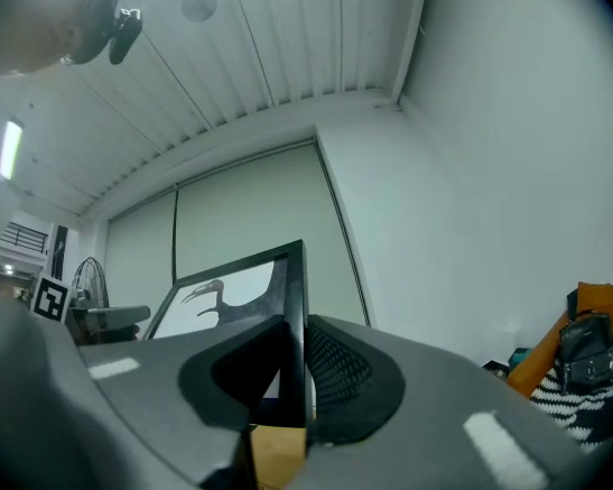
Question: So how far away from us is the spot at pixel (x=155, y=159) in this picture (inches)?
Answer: Approximately 59.3 inches.

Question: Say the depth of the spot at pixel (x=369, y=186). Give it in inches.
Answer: About 47.9 inches.

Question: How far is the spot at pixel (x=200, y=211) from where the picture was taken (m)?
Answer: Somewhere near 1.585 meters.

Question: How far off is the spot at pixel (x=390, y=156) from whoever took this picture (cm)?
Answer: 125.2 centimeters.

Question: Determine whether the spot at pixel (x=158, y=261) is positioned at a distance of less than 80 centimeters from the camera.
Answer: No

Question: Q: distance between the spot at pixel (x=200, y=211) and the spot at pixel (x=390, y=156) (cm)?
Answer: Estimated: 192.4 centimeters.

